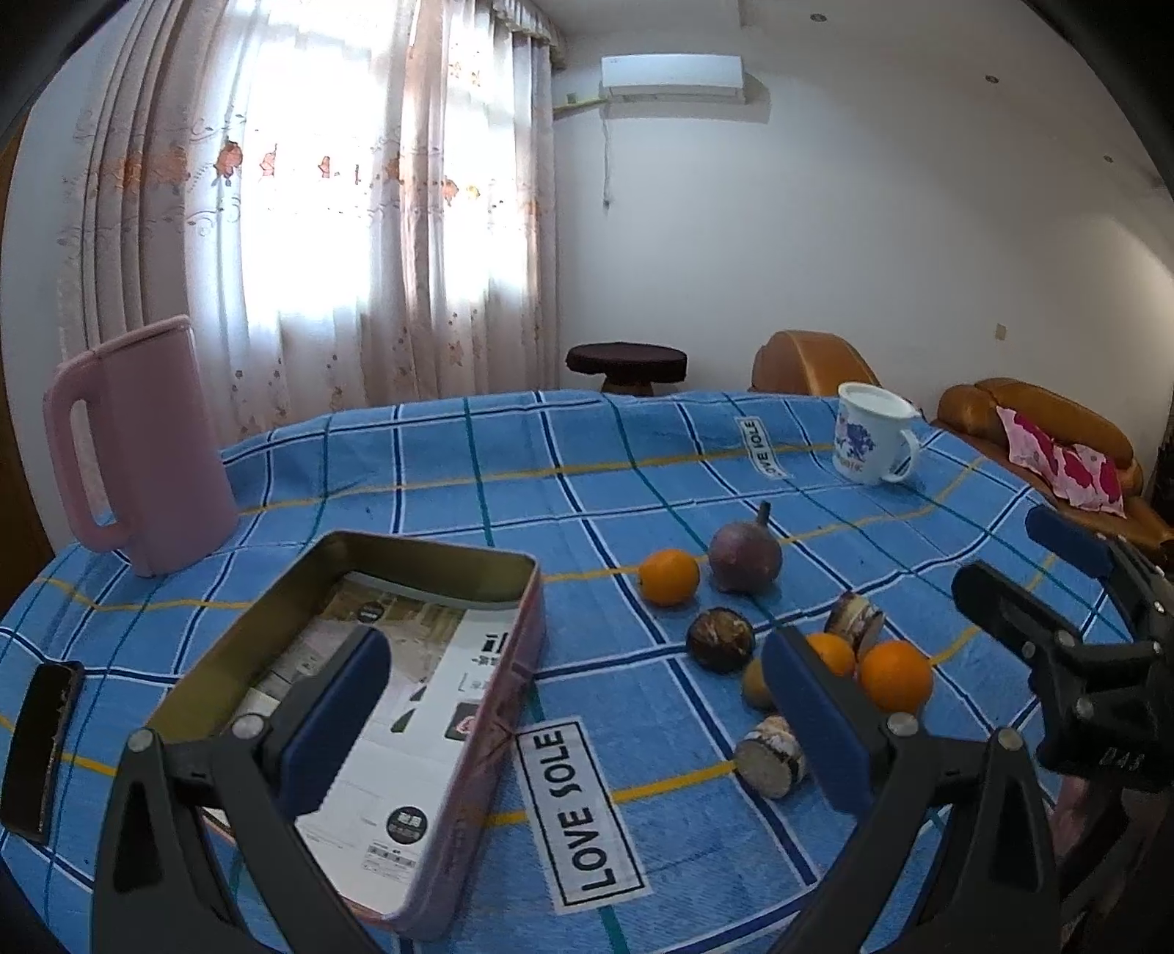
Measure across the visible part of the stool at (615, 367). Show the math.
Physical size ≈ 57.6 cm
Opposite edges: (567, 364), (685, 373)
Apparent size = √((685 - 567)² + (373 - 364)²) = 118 px
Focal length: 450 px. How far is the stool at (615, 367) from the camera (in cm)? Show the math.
Depth = focal length × physical size / apparent size = 450 × 57.6 / 118 = 219.7 cm
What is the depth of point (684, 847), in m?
0.136
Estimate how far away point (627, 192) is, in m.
2.090
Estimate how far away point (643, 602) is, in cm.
27.7
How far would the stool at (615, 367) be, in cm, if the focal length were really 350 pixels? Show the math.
Depth = focal length × physical size / apparent size = 350 × 57.6 / 118 = 170.8 cm
